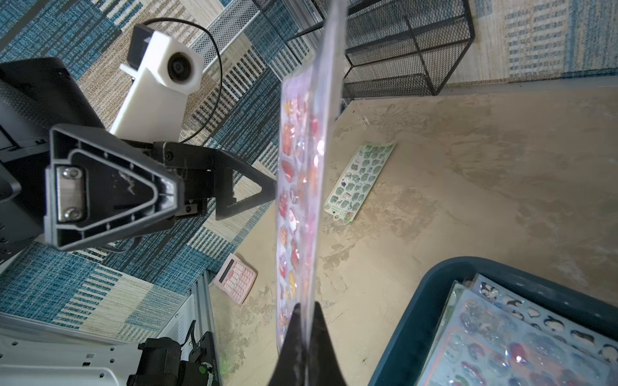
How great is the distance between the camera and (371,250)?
37.1cm

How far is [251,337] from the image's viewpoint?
17.15 inches

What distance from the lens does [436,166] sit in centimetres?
37.9

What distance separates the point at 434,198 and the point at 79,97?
43.8 cm

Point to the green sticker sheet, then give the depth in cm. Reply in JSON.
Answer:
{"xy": [359, 180], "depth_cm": 48.0}

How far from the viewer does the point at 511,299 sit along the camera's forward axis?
20.6cm

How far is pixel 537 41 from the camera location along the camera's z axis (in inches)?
13.23

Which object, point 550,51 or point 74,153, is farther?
point 550,51

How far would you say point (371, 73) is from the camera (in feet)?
1.955

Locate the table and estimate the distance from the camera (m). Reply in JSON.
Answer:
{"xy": [468, 167], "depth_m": 0.344}

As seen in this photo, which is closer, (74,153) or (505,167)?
(74,153)

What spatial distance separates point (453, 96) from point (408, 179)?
0.654 feet

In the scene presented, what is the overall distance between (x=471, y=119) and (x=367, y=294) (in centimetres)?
33.9

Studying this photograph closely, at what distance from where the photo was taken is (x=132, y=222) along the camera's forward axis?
4.79 inches

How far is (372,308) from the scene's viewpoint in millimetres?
320

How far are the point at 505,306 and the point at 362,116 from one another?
19.97 inches

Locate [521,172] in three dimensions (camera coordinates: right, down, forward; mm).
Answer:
(293, -24, 293)

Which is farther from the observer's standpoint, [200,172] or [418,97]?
[418,97]

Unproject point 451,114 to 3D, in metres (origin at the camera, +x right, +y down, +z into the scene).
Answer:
(0.286, -0.141, 0.422)
